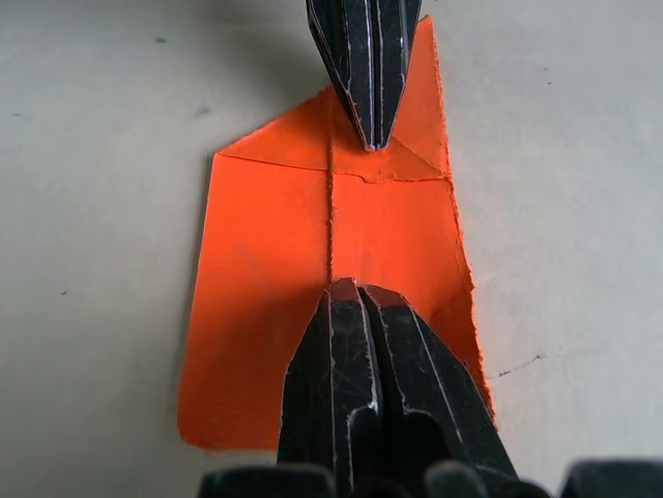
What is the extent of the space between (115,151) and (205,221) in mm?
37

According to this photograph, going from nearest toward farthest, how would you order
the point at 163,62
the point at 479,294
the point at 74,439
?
the point at 74,439 → the point at 479,294 → the point at 163,62

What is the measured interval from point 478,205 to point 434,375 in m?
0.07

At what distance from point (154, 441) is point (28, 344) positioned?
0.04 metres

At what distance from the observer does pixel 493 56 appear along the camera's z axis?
149 mm

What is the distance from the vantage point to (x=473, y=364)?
10.2 centimetres

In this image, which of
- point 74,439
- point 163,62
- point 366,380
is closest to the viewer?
point 366,380

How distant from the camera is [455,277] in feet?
0.36

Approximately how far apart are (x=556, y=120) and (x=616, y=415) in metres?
0.09

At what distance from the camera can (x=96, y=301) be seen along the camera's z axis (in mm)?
102

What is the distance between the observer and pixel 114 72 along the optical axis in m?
0.13

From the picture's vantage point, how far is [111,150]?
12.0cm

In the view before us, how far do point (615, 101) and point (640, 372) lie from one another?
0.319 ft

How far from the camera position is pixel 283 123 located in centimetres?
12.8

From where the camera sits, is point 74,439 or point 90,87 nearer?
point 74,439

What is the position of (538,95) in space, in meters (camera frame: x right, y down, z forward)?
(0.073, -0.054, 0.143)

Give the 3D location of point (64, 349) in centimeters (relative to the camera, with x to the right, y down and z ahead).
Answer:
(-6.5, 2.4, 9.6)

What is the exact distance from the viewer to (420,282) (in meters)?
0.11

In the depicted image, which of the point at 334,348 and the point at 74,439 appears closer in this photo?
the point at 334,348

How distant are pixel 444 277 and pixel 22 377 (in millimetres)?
106

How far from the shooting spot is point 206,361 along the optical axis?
97mm

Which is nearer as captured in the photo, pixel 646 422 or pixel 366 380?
pixel 366 380

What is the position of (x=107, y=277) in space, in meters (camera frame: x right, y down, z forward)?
(-0.059, 0.008, 0.104)
